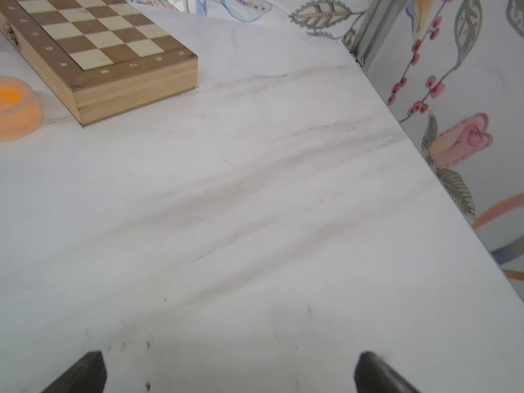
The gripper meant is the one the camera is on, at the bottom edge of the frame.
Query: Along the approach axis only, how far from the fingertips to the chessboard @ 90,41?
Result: I'd say 229 millimetres.
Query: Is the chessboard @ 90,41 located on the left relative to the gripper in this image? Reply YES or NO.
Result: YES
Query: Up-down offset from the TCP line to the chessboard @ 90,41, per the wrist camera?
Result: Offset is 120 millimetres up.
